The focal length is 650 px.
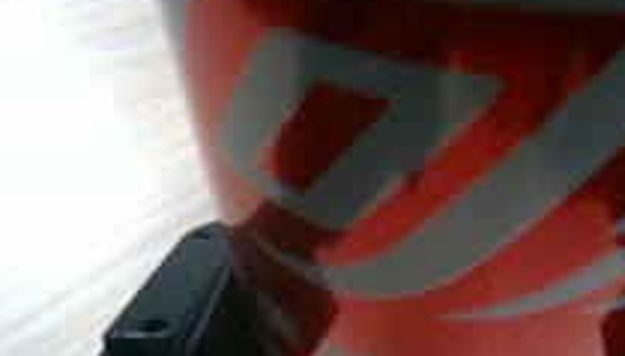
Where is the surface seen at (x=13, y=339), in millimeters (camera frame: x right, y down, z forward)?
(-109, 60, 250)

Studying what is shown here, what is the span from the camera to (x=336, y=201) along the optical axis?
0.166 feet

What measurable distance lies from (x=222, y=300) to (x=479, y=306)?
0.038 meters

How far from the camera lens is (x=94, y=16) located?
408mm

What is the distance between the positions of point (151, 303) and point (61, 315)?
198 mm

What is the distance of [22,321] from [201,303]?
8.04 inches

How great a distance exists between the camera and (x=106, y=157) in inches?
12.58

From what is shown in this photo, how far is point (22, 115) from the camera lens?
34.3 cm

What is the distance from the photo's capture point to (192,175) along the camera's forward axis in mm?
309

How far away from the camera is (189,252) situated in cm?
9.2

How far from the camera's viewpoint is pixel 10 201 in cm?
30.0

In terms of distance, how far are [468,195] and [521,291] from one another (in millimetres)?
13

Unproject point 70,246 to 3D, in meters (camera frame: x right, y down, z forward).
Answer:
(-0.099, 0.029, 0.281)

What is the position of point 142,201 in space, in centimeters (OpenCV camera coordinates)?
(-7.4, 1.1, 29.8)

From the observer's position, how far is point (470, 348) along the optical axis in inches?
2.33

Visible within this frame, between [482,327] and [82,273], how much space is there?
240 millimetres

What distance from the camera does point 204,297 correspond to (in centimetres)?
8.1
